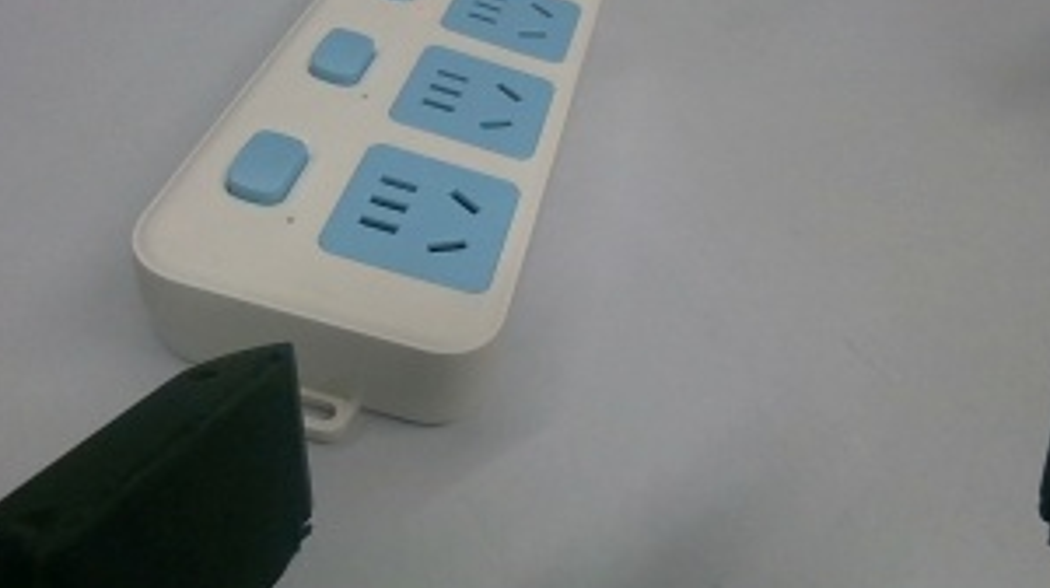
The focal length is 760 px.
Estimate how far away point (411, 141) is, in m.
0.172
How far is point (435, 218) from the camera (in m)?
0.161
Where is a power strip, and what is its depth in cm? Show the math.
Position in the image: (334, 229)
Edges: (217, 120), (533, 225)
Size in the image = √((533 - 217)² + (225 - 120)²) = 333 px
Real size ≈ 7.0 cm
Depth = focal length × real size / size in the image = 760 × 7.0 / 333 = 16.0 cm
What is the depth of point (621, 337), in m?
0.194
